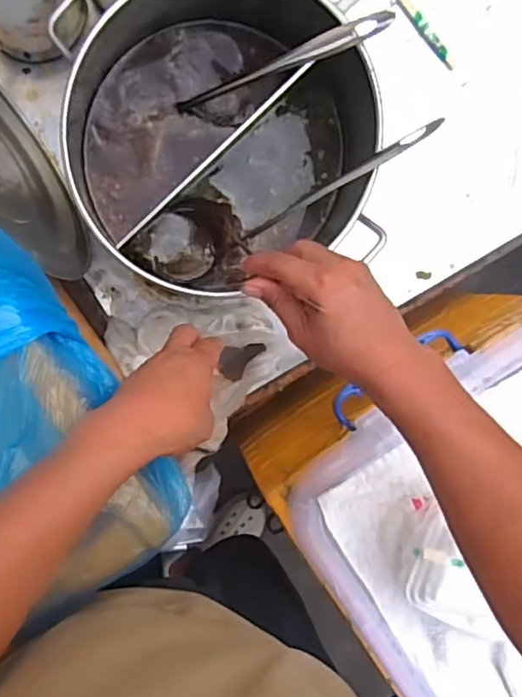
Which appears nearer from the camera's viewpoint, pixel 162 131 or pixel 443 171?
pixel 162 131

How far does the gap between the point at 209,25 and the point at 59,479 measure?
531 mm

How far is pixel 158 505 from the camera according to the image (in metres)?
0.473

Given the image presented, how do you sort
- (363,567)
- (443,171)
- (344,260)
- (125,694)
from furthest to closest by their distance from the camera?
1. (443,171)
2. (363,567)
3. (344,260)
4. (125,694)

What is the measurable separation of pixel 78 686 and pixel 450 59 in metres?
0.771

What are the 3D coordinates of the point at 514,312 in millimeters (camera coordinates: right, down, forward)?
(265, -36, 715)

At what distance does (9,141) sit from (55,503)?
459mm

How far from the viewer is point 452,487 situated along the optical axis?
0.454 metres

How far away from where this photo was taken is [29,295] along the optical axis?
1.495ft

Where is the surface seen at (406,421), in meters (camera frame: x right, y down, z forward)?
(0.102, 0.055, 0.473)

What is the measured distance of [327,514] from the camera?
0.647 m

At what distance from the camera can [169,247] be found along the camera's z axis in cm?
69.7

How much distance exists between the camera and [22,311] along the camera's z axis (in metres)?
0.446

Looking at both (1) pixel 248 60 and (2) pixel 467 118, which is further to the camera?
(2) pixel 467 118

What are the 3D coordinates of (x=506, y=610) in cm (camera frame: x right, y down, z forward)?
(15.9, 17.6, 43.2)

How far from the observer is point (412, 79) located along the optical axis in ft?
2.623

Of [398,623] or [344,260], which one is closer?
[344,260]

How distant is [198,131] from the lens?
2.340ft

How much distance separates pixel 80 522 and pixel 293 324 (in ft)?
0.750

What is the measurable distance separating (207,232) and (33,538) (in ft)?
1.410

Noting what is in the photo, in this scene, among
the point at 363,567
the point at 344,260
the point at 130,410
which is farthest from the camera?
the point at 363,567

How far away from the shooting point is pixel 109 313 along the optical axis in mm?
752

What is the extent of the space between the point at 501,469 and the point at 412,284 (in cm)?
40.2
